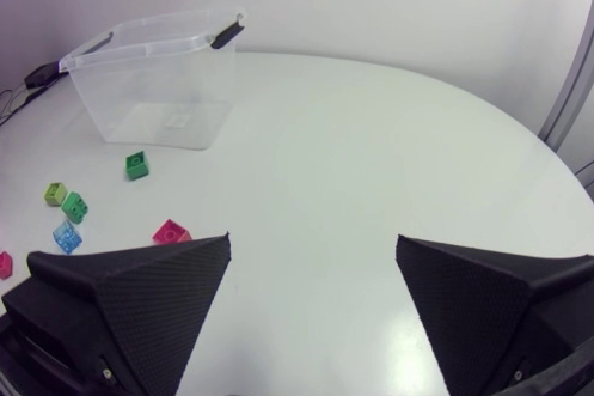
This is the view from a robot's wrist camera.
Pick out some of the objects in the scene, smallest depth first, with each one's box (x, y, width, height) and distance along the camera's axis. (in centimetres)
1. red toy block: [153, 219, 38, 25]; 26.1 cm
2. clear plastic container: [60, 10, 185, 140]; 30.1 cm
3. green toy block: [125, 151, 24, 30]; 32.8 cm

